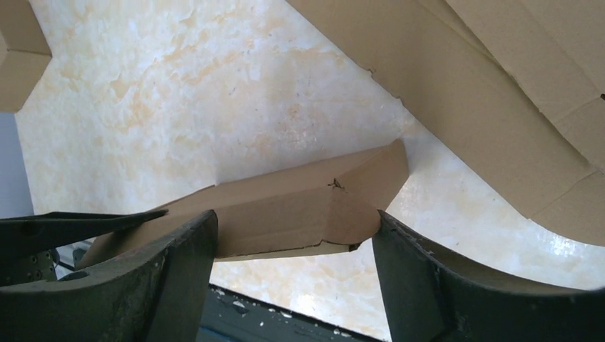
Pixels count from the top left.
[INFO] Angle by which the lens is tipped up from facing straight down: 30°
